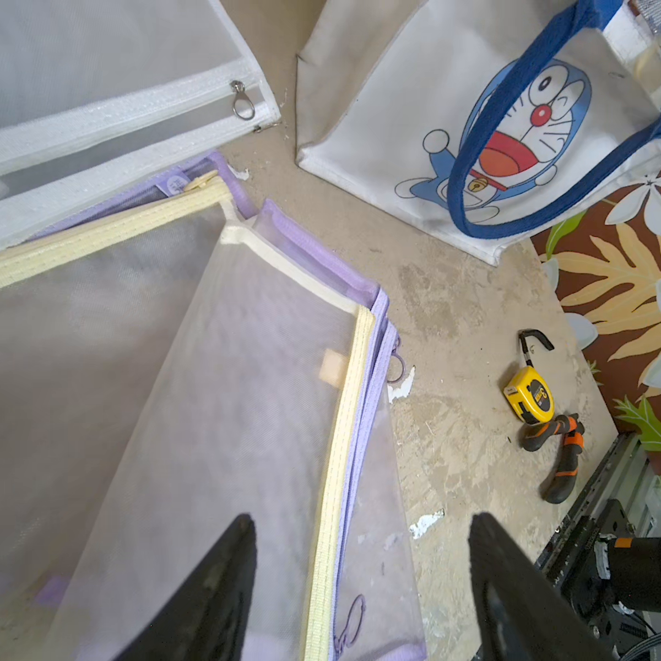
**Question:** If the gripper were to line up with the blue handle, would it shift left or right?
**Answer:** Right

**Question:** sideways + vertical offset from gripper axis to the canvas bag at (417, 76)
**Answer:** 4.0 cm right, 12.0 cm up

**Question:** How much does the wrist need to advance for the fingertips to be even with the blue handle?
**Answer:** 22.7 cm

